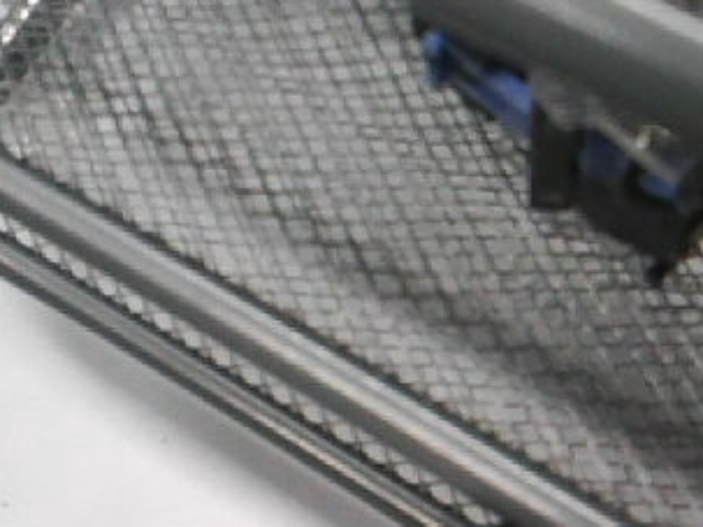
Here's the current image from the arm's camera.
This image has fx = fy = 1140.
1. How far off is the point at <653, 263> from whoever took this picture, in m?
approx. 0.123 metres
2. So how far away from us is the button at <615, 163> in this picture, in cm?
approx. 11.0 centimetres
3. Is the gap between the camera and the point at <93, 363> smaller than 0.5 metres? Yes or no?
yes
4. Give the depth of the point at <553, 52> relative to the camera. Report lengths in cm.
approx. 7.0 centimetres
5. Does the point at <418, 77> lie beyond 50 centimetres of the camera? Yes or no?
no
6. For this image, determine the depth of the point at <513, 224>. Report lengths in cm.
approx. 23.1 centimetres
